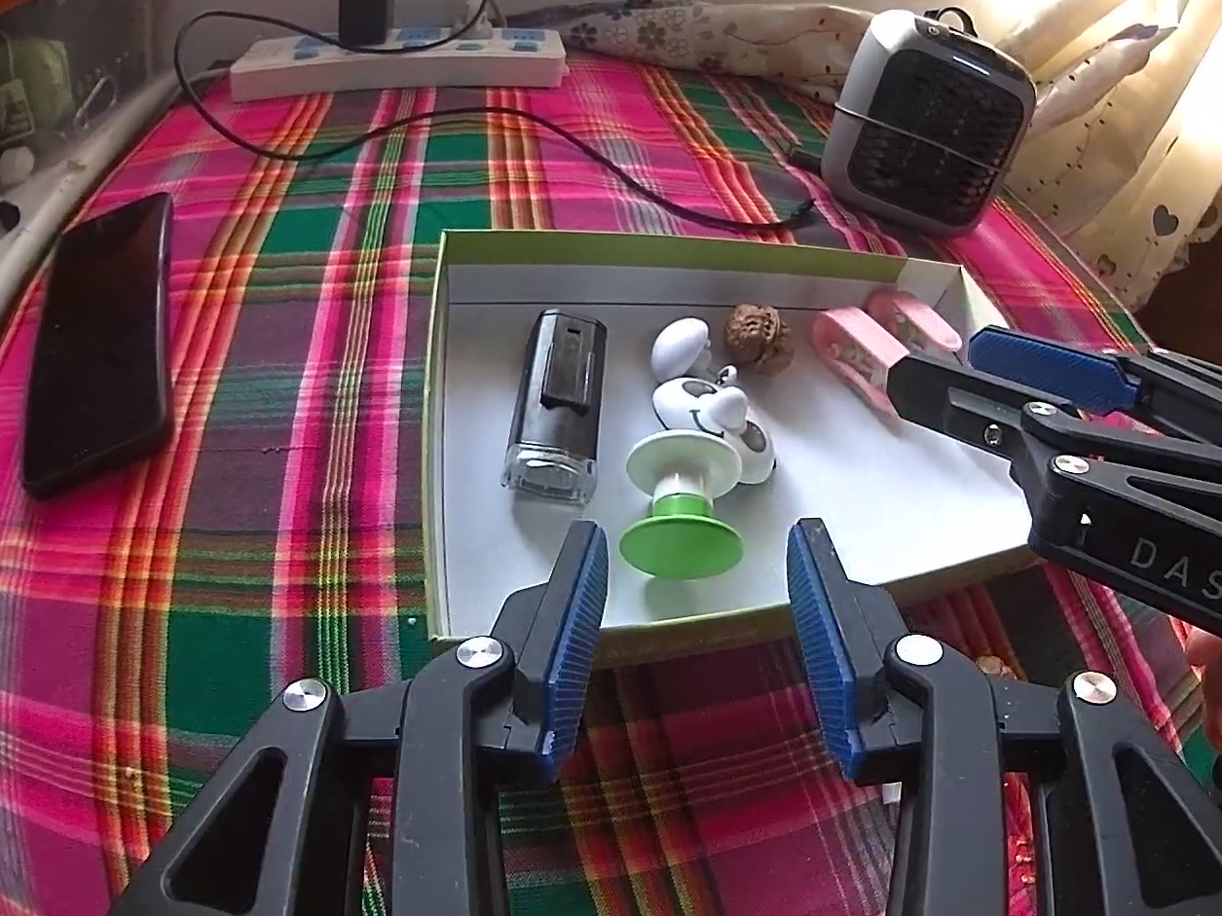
Input: What's the minimum gripper opening that fits around the black lighter-like case at (554, 418)? In inches, please.
Output: 1.0 in
Input: Which one is closer up, the green-and-white spool at (680, 511) or the walnut at (759, 334)?
Output: the green-and-white spool
Input: Please tell me whether the white panda toy at (705, 408) or the small heater at (929, 120) is farther from the camera.
Output: the small heater
Input: What distance separates the black lighter-like case at (554, 418) from the camera? In inches, please.
Output: 6.8 in
